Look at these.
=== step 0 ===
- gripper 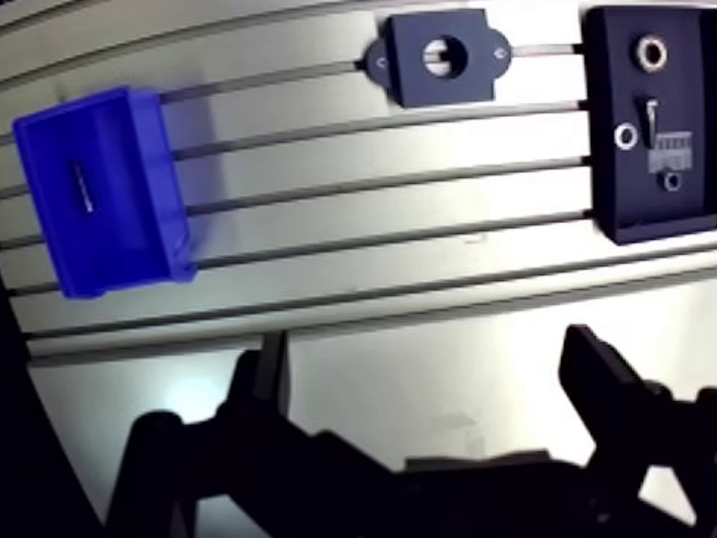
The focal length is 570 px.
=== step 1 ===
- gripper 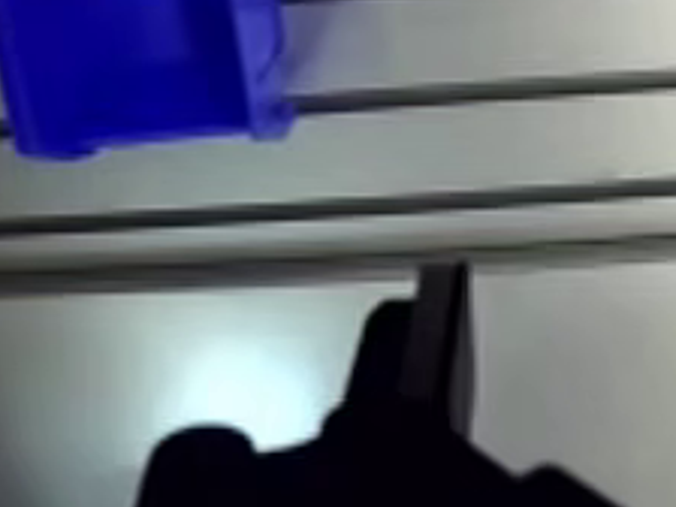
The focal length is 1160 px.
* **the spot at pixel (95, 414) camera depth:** 58.0 cm
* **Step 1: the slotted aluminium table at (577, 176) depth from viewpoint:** 49.6 cm
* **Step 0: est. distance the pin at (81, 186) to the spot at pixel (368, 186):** 24.9 cm
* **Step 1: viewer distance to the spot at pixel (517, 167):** 49.8 cm
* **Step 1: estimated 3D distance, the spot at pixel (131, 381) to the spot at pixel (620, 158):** 25.9 cm
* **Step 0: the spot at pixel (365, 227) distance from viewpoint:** 48.3 cm
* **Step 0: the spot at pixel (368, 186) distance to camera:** 47.7 cm
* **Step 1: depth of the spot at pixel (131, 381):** 56.6 cm
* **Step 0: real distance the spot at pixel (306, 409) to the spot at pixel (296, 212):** 19.3 cm
